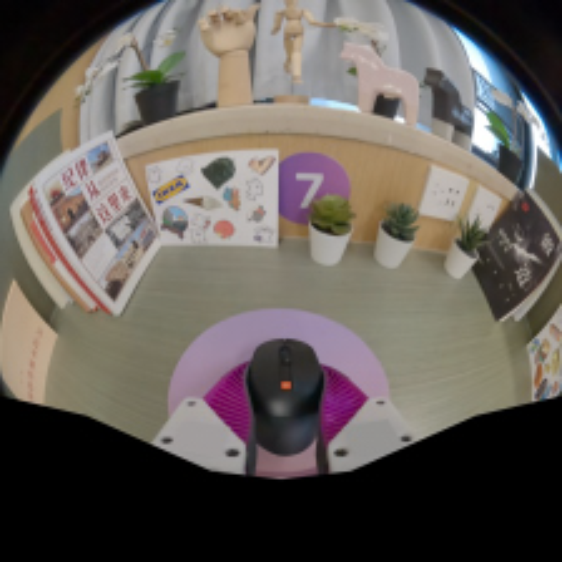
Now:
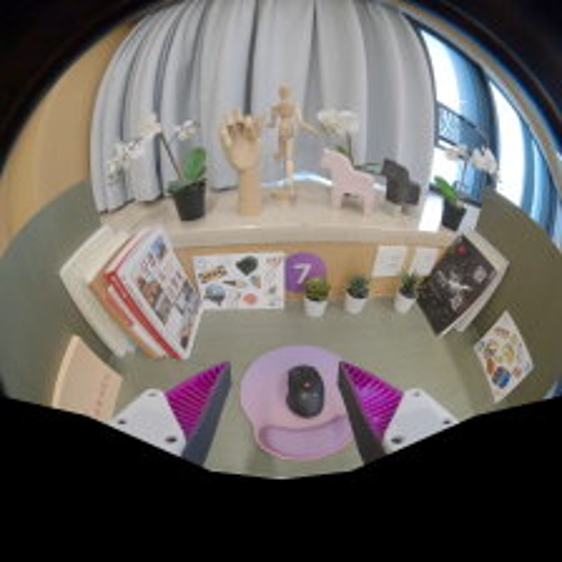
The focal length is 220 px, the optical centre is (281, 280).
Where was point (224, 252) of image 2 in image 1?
[186, 153]
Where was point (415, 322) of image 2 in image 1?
[470, 296]
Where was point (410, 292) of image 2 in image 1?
[470, 247]
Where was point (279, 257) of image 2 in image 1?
[270, 157]
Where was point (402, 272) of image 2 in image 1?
[460, 216]
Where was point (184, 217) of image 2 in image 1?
[147, 121]
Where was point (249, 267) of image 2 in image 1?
[222, 174]
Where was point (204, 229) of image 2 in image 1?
[161, 124]
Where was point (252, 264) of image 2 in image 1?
[226, 170]
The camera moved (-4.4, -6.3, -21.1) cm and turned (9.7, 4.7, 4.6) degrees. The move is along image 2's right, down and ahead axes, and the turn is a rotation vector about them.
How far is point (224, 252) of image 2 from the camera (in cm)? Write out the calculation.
Match in image 1: (186, 153)
Lens distortion: too large to triangulate
Depth by eye: about 48.0 cm
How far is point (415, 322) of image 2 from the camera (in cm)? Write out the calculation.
Match in image 1: (470, 296)
Lens distortion: too large to triangulate
Depth by eye: about 50.9 cm
